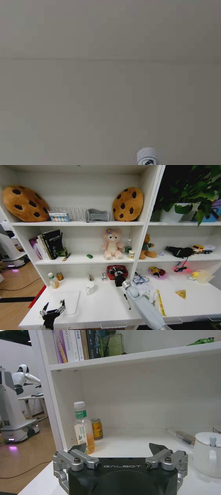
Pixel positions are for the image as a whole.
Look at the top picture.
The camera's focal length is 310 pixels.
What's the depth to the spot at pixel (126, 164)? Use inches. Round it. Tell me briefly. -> 16 in.
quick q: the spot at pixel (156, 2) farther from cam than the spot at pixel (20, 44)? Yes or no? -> no
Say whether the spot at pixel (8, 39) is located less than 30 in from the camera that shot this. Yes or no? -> yes
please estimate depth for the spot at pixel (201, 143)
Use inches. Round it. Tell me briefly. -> 15 in, roughly.
